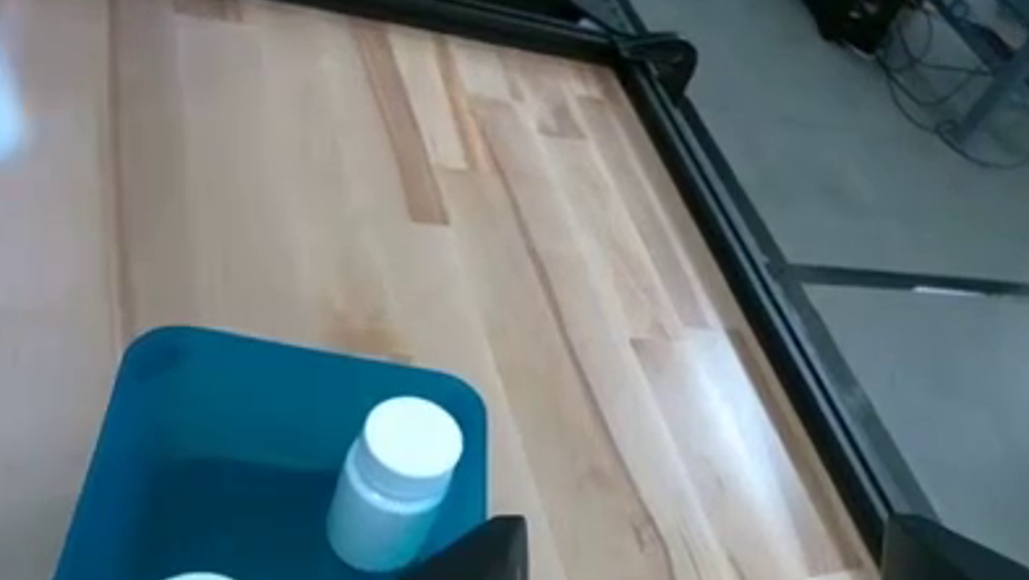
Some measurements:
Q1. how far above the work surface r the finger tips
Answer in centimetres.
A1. Around 24.1cm

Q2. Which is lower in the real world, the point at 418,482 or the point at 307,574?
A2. The point at 307,574

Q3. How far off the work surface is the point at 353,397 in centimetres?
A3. Around 5.0cm

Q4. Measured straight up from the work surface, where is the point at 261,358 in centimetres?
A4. Around 6.1cm

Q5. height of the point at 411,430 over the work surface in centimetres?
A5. Around 7.5cm

